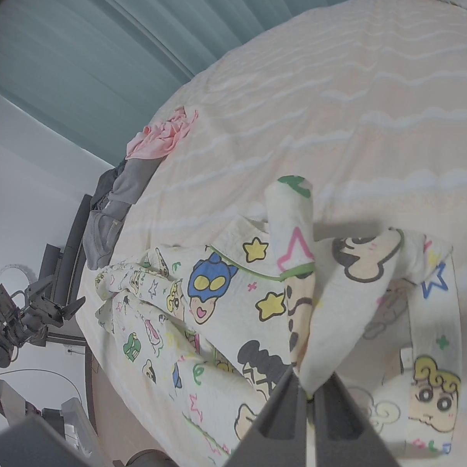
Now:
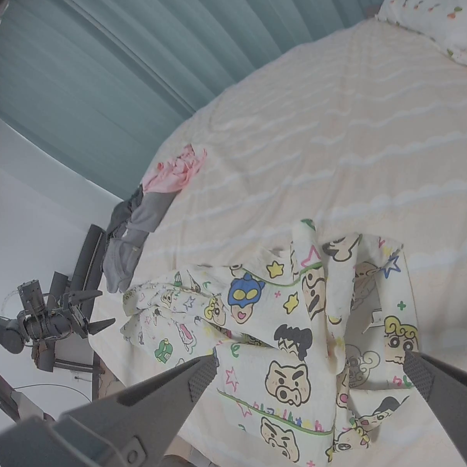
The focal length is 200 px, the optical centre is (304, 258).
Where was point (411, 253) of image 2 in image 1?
[463, 262]
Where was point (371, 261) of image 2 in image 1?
[410, 277]
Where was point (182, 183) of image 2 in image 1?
[168, 148]
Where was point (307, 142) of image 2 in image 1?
[316, 97]
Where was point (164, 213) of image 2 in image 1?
[147, 183]
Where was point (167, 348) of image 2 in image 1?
[135, 344]
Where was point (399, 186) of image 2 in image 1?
[446, 161]
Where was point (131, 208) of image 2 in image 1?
[116, 177]
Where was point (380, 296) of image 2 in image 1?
[413, 324]
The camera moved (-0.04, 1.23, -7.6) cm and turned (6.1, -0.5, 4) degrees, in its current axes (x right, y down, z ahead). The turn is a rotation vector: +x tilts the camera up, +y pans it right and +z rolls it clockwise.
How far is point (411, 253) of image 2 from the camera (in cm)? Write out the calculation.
Same point in image 1: (463, 262)
Lens distortion: too large to triangulate
Depth by eye ≈ 18.3 cm
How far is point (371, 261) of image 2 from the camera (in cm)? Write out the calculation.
Same point in image 1: (410, 277)
Lens distortion: too large to triangulate
Depth by eye ≈ 17.9 cm
